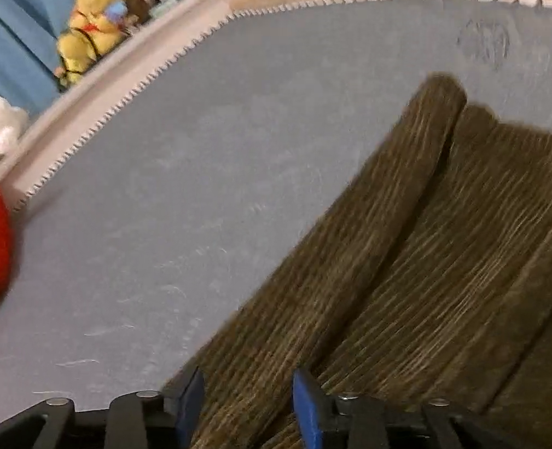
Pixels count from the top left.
<question>What's the as-the-crow-flies distance from the spot at (518, 161) to the spot at (550, 142)? (in centimetres) Digits only.</question>
<answer>2.5</answer>
<question>For this image, determine the depth of the spot at (17, 349). (in centimetres) Digits only.</question>
<answer>47.3</answer>
<question>Does the spot at (12, 239) or the spot at (256, 224) sit farther from the camera?</question>
<answer>spot at (12, 239)</answer>
